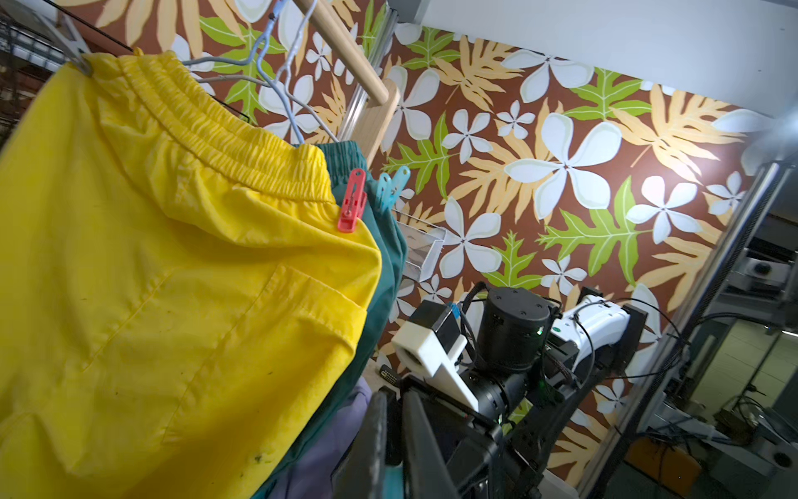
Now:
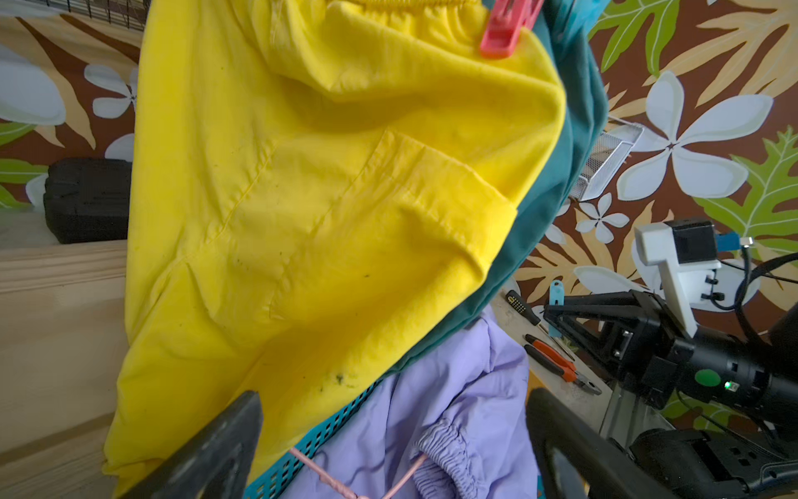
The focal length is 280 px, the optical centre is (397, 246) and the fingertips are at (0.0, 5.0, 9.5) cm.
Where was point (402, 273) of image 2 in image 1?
[299, 363]
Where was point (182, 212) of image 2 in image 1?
[18, 357]
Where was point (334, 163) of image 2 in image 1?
[234, 288]
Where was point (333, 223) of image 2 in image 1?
[239, 337]
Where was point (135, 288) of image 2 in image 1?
out of view
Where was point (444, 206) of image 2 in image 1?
[327, 315]
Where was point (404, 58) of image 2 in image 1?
[294, 231]
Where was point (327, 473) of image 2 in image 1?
out of view
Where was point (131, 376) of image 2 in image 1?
out of view
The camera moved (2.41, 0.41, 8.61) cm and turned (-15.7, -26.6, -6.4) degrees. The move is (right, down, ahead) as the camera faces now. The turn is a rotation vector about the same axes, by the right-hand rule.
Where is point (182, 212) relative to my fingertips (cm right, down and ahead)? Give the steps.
Same point in image 1: (18, 357)
Lens distortion: small
Corrected for the turn = (18, 357) rotated by (15.7, 26.6, 6.4) degrees = (259, 231)
Shift in x = 259 - 182 = 77 px
Pixels from centre = 259 - 397 = -138 px
Depth = (focal length * move right - pixels from centre * move ahead) / shift = (280 * 2.41 - (-138) * 8.61) / 77 = (674.8 - (-1188.18)) / 77 = 1862.98 / 77 = 24.2 cm
Right of the camera = (x - centre x) * depth / focal length = (182 - 397) * 24.2 / 280 = -18.6 cm
Down from the camera = (y - centre y) * depth / focal length = (212 - 246) * 24.2 / 280 = -2.9 cm
From the fingertips = (right, down, depth) - fingertips = (-18.6, -2.9, 24.2) - (0.0, 5.0, 9.5) = (-18.6, -7.9, 14.7) cm
If I closed now, would that point be between the fingertips? no
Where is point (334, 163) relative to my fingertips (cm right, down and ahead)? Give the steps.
Same point in image 1: (234, 288)
Lens distortion: small
Corrected for the turn = (234, 288) rotated by (15.7, 26.6, 6.4) degrees = (380, 200)
Shift in x = 380 - 334 = 46 px
Pixels from centre = 380 - 397 = -17 px
Depth = (focal length * move right - pixels from centre * move ahead) / shift = (280 * 2.41 - (-17) * 8.61) / 46 = (674.8 - (-146.37)) / 46 = 821.17 / 46 = 17.9 cm
Right of the camera ≈ -4.0 cm
Down from the camera ≈ -4.9 cm
From the fingertips = (right, down, depth) - fingertips = (-4.0, -4.9, 17.9) - (0.0, 5.0, 9.5) = (-4.0, -9.9, 8.4) cm
If I closed now, would that point be between the fingertips? no
